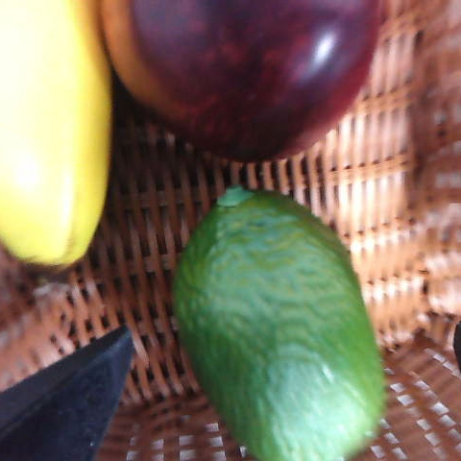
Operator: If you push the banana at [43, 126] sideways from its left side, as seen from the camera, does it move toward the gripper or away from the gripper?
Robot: toward the gripper
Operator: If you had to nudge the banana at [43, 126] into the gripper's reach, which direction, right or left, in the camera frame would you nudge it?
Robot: right
